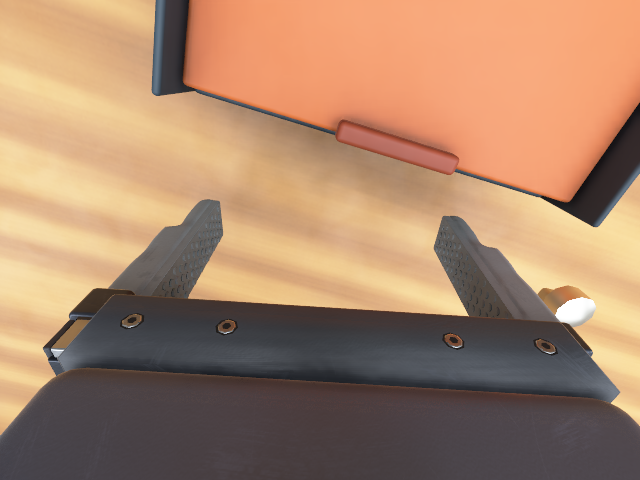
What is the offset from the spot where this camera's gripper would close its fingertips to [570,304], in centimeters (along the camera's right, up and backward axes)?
(9.4, -3.3, 3.8)

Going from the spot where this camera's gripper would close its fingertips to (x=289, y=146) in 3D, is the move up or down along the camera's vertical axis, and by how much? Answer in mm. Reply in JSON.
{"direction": "up", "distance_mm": 47}

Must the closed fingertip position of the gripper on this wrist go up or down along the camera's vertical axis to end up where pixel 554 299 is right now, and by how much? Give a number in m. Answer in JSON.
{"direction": "down", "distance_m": 0.032}

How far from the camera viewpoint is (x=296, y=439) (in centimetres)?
5.0

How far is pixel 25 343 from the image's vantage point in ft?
0.845

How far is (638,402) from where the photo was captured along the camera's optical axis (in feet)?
0.974

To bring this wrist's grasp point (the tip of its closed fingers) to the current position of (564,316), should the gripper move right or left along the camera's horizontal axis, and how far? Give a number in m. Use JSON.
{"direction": "right", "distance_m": 0.093}

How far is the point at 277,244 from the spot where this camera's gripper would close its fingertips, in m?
0.064

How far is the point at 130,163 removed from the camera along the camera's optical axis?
0.627ft

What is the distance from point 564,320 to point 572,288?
1.4 centimetres

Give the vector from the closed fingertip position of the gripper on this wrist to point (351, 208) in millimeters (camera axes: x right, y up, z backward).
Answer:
(15, 13, -42)

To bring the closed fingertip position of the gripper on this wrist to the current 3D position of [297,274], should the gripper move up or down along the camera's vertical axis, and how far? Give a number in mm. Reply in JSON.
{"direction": "down", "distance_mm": 32}

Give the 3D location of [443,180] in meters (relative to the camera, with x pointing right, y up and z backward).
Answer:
(0.077, 0.037, -0.197)

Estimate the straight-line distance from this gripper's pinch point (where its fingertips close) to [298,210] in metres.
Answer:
0.048

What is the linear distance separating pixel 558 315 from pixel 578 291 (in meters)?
0.013

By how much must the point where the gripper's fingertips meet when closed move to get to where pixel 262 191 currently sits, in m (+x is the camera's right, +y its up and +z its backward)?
(-0.041, 0.023, -0.036)

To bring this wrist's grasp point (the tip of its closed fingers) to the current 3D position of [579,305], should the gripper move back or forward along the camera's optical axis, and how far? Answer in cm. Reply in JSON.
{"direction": "back", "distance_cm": 3.8}

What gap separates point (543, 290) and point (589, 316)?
1.8 cm

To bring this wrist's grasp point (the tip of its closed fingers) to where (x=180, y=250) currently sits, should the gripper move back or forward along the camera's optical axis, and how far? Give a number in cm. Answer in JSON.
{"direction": "back", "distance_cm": 4.6}

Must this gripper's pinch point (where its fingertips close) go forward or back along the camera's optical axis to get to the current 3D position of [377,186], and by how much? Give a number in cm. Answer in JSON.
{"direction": "forward", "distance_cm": 3.5}
